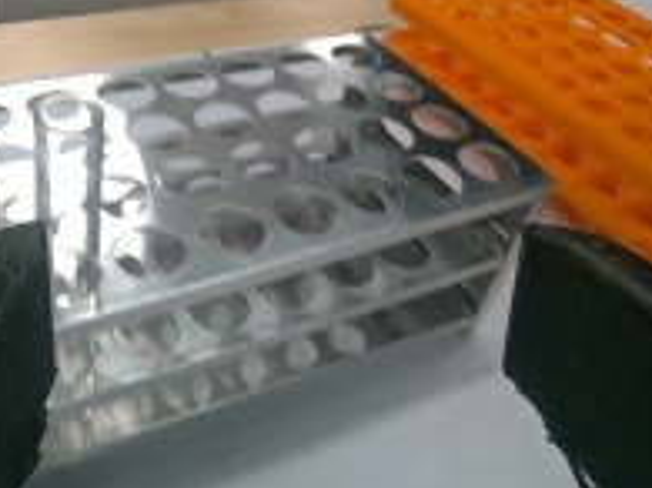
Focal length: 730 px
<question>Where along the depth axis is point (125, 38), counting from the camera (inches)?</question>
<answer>17.4 in</answer>
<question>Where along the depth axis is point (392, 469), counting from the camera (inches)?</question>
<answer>9.3 in</answer>
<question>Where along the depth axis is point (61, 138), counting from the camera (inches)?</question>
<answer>8.1 in</answer>
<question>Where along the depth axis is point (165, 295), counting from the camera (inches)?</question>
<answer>6.8 in</answer>
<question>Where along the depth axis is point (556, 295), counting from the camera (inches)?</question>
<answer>3.9 in</answer>
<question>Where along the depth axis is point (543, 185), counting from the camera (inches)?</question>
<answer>9.4 in</answer>
